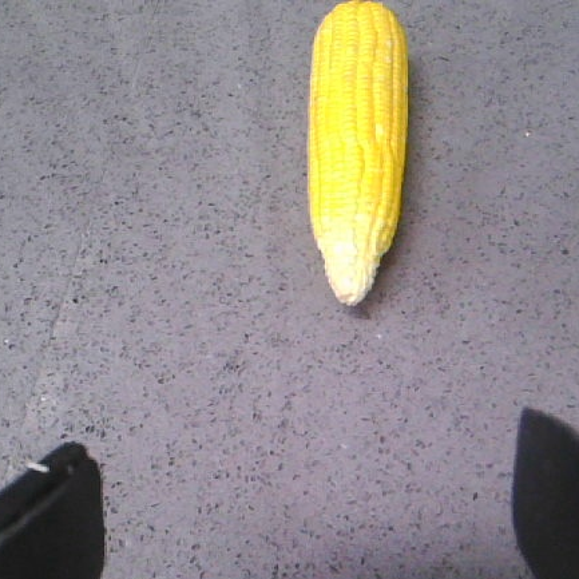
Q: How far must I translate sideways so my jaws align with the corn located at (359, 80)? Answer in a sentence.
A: The lateral shift required before the jaws line up with the corn is 24mm right.
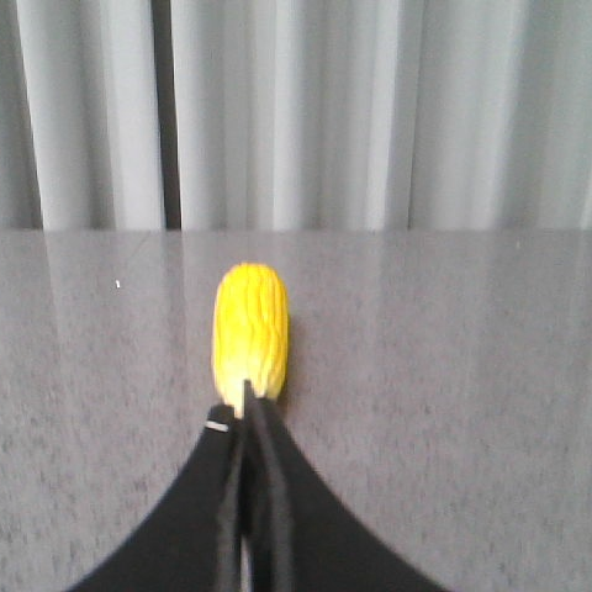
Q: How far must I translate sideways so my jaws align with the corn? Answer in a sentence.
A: The lateral shift required before the jaws line up with the corn is 6mm right.
